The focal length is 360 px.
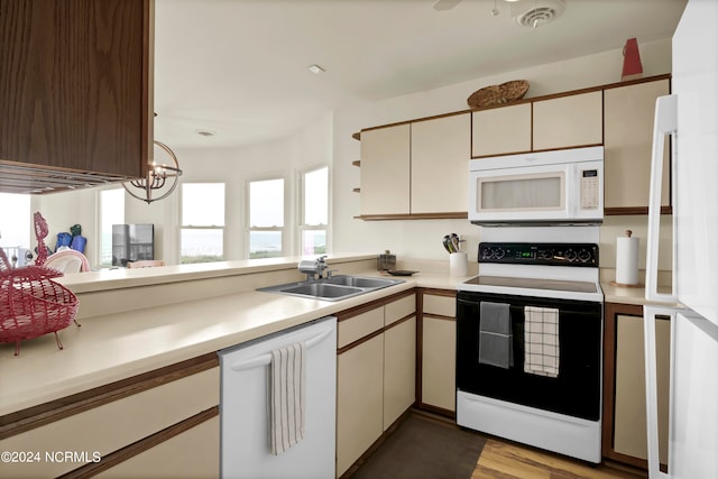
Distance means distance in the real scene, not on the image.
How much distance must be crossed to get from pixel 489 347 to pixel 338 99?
2.68 meters

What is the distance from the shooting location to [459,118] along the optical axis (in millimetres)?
2668

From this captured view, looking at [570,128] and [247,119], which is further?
[247,119]

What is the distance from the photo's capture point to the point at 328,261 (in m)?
2.54

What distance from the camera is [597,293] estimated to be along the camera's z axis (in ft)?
6.34

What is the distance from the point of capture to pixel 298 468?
1.41 meters

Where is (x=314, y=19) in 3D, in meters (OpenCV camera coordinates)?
(-0.28, -1.38, 2.25)

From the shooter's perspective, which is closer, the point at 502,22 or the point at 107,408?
the point at 107,408

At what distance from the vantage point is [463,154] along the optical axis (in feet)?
8.69

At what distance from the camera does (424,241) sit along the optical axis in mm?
3264

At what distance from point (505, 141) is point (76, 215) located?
7.84 metres

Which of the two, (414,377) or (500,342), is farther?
(414,377)

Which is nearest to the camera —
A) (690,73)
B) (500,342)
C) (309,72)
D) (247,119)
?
(690,73)

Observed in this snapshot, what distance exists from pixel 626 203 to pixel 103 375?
2.63 m

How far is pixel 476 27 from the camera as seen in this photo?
7.47 feet

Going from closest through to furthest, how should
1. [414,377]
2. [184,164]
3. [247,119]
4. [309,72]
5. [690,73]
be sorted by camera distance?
[690,73] → [414,377] → [309,72] → [247,119] → [184,164]

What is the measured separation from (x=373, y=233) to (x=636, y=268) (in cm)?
212

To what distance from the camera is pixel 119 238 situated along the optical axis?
252 inches

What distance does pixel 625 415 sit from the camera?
188 centimetres

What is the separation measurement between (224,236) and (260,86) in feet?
10.5

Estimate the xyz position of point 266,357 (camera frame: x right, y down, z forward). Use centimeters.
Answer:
(-32, 41, 125)

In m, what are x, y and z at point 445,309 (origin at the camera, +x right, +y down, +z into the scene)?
(0.57, 0.46, 2.34)

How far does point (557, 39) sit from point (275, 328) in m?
2.57
